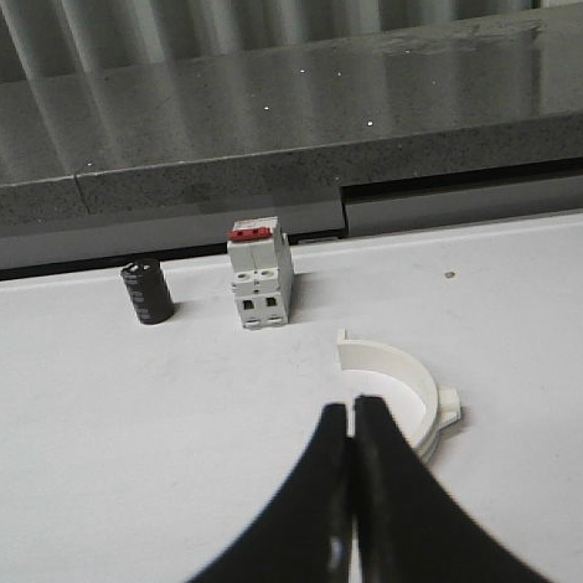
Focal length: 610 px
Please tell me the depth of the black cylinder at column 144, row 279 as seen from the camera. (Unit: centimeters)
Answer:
47.8 cm
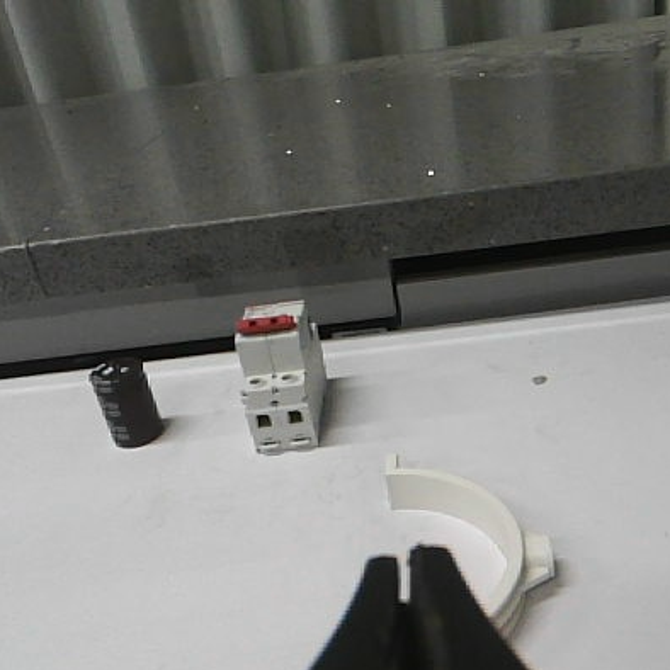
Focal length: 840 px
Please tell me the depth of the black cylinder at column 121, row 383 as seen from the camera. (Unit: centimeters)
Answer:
47.9 cm
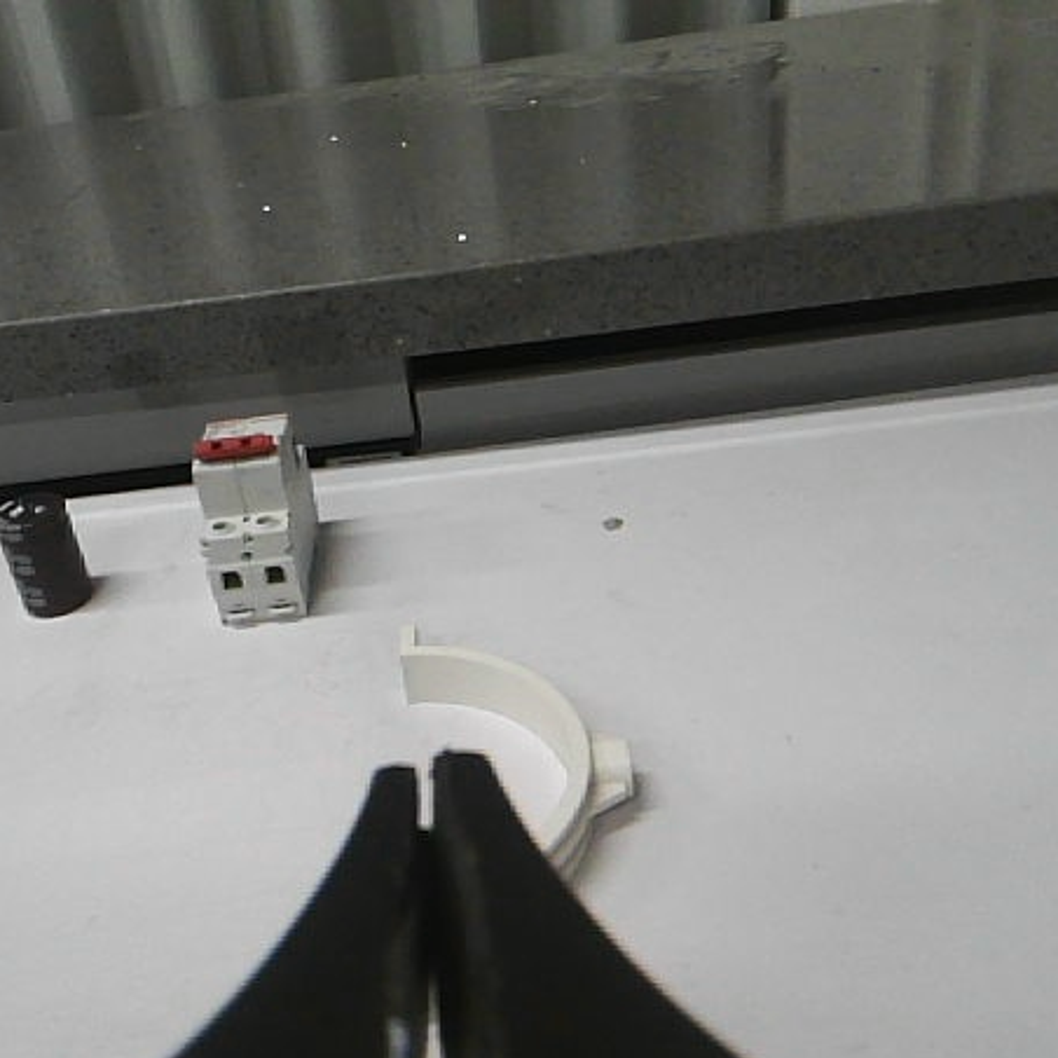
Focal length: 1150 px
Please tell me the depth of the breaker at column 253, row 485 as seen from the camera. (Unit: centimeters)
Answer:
45.5 cm
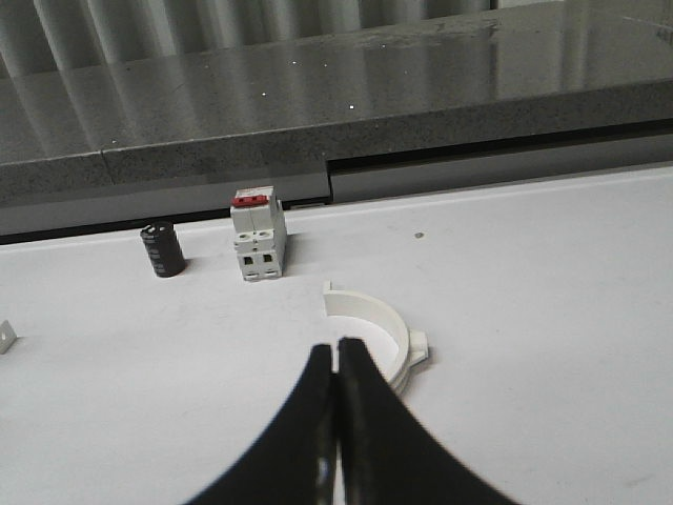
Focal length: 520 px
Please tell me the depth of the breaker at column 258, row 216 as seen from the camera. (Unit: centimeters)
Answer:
45.4 cm
